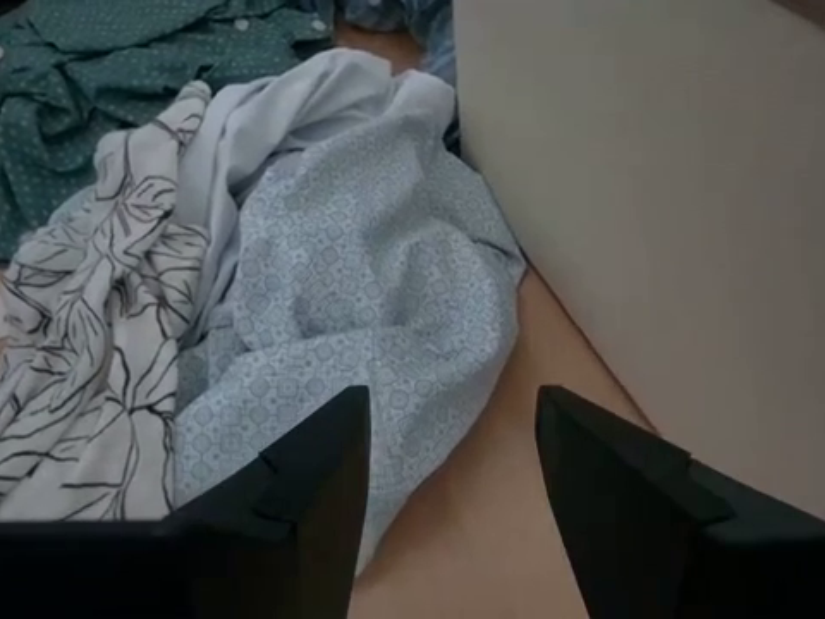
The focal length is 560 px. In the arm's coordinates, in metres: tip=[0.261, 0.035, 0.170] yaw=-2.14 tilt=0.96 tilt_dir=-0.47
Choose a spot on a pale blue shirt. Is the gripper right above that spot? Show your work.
Pale blue shirt: pixel (344, 294)
Going straight down, the gripper lands at: (476, 568)
Error right in the picture ~ -0.047 m
Error up in the picture ~ 0.094 m
Picture right, in the arm's axes = (cos(yaw), sin(yaw)) = (cos(-2.14), sin(-2.14)) = (-0.539, -0.842)
Picture up, in the arm's axes = (-sin(yaw), cos(yaw)) = (0.842, -0.539)
Move = error right * picture right + error up * picture up = -0.047 * (-0.539, -0.842) + 0.094 * (0.842, -0.539) = (0.104, -0.011) m
New position = tip + move = (0.261, 0.035) + (0.104, -0.011) = (0.365, 0.024) m
Distance to move = sqrt(0.104**2 + (-0.011)**2) = 0.105 m
Lined up (within 0.02 m)? 0.105 >= 0.02, so no
